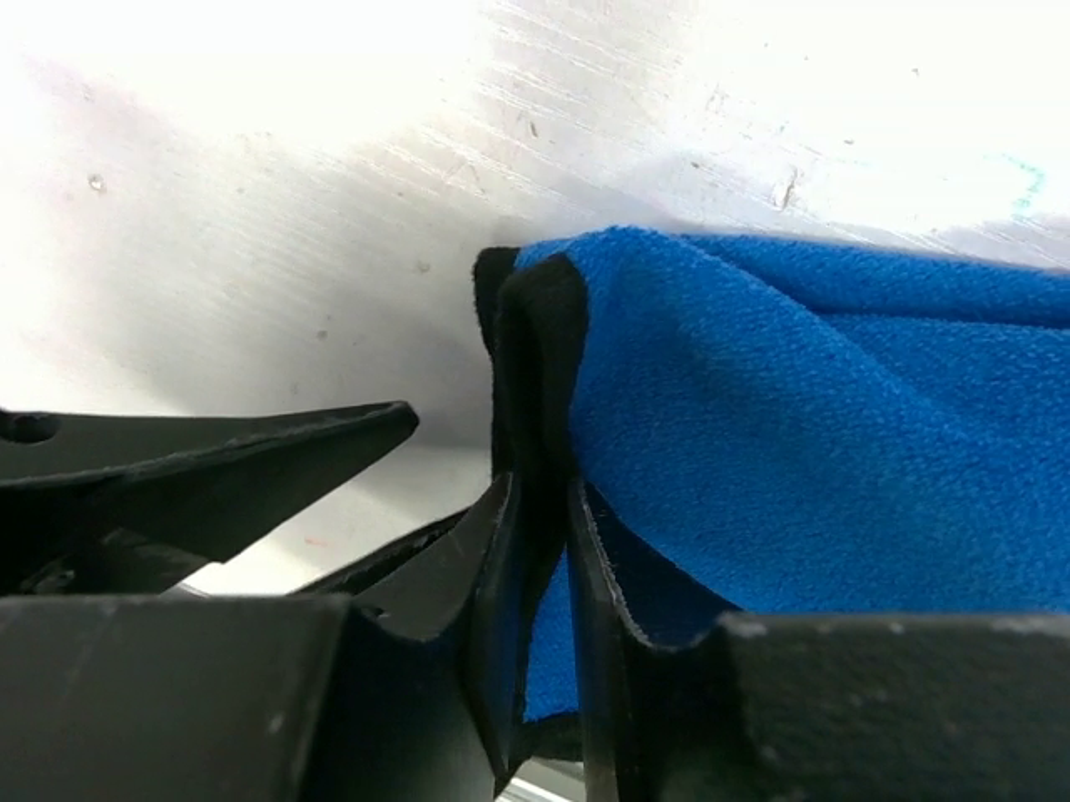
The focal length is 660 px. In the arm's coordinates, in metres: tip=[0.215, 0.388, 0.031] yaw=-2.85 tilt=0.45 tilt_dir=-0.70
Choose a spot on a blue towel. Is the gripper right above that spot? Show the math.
Blue towel: pixel (826, 425)
Spot straight below the gripper: (542, 490)
Gap right in the picture: about 0.057 m
Gap up in the picture: about 0.026 m
Picture right, in the arm's axes = (cos(yaw), sin(yaw)) = (cos(-2.85), sin(-2.85)) = (-0.958, -0.287)
Picture up, in the arm's axes = (-sin(yaw), cos(yaw)) = (0.287, -0.958)
Move = gap right * picture right + gap up * picture up = 0.057 * (-0.958, -0.287) + 0.026 * (0.287, -0.958) = (-0.047, -0.041) m
Target = tip + move = (0.215, 0.388) + (-0.047, -0.041) = (0.168, 0.347) m
Distance to move = sqrt((-0.047)^2 + (-0.041)^2) = 0.062 m
Lined up (within 0.02 m)? 0.062 >= 0.02, so no
